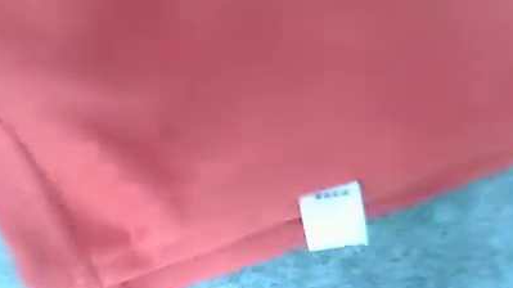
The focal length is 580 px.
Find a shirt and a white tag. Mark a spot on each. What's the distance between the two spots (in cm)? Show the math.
Shirt: pixel (239, 72), depth ≈ 14.0 cm
White tag: pixel (332, 217), depth ≈ 16.0 cm
Difference across the image ≈ 4.4 cm
Depth difference = 16.0 - 14.0 = 2.0 cm
Straight-line distance = √(difference across the image² + depth difference²) = √(4.4² + 2.0²) = 4.8 cm
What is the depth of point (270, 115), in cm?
14.7
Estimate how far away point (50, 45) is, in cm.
13.3
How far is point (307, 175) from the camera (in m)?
0.158
